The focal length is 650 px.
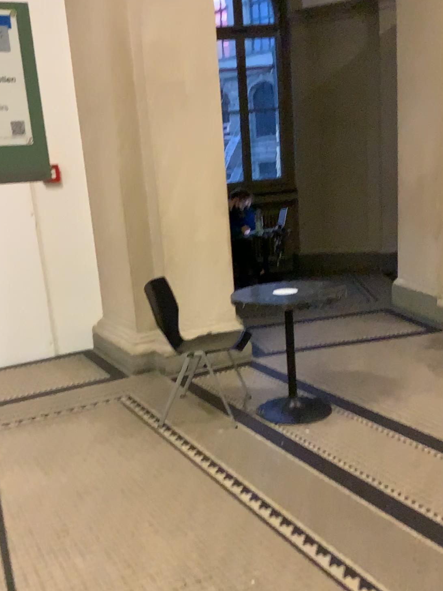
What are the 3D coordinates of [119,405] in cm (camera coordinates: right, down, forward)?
(-64, 69, 400)

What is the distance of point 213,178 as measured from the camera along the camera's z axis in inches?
184

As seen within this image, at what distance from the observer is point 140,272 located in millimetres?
4780

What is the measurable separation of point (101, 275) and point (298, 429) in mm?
2211

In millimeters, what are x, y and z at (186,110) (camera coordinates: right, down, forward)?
(-245, -1271, 4509)

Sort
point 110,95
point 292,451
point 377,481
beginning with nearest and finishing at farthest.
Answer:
point 377,481 < point 292,451 < point 110,95

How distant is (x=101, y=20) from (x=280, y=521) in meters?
3.40

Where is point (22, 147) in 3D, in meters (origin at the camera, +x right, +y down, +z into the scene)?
(-0.48, -0.35, 1.54)

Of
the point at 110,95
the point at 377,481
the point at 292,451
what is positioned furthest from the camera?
the point at 110,95

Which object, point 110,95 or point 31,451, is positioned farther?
point 110,95

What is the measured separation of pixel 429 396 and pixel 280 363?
3.72 feet

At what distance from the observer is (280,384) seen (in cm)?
416

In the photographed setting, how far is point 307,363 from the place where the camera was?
14.9ft

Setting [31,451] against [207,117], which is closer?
[31,451]

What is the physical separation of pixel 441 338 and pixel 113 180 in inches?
105

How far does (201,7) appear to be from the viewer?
443 cm

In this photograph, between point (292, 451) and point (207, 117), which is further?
point (207, 117)

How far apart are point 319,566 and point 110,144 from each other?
3264 mm

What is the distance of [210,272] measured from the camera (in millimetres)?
4758

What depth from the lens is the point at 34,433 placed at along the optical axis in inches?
143

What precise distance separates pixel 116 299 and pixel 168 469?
208 centimetres

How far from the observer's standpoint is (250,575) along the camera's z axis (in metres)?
2.22

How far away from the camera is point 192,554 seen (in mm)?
2373
